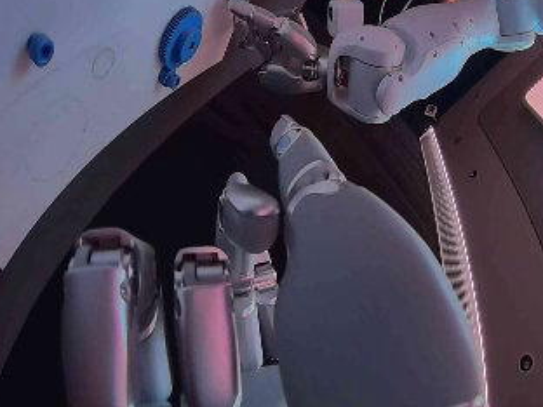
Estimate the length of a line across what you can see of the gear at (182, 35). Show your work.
True size ≈ 6.1 cm
Edge pixels: (166, 68), (196, 8)
Apparent size = √((196 − 166)² + (68 − 8)²) = 67 px
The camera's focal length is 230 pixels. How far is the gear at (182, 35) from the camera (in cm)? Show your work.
Depth = focal length × true size ÷ apparent size = 230 × 6.1 ÷ 67 = 20.9 cm
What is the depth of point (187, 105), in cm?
38.1
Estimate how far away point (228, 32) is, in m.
0.326
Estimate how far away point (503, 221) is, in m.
1.351
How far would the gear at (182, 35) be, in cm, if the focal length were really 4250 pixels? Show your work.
Depth = focal length × true size ÷ apparent size = 4250 × 6.1 ÷ 67 = 386.9 cm
